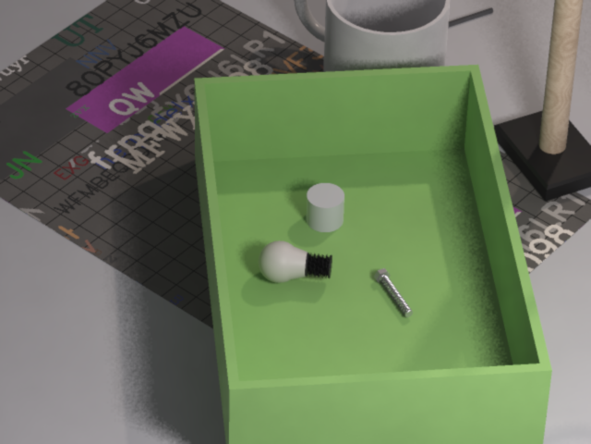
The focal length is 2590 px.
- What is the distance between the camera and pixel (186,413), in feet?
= 5.5
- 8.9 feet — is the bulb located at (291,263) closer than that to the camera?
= yes
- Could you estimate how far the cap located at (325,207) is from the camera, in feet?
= 5.8
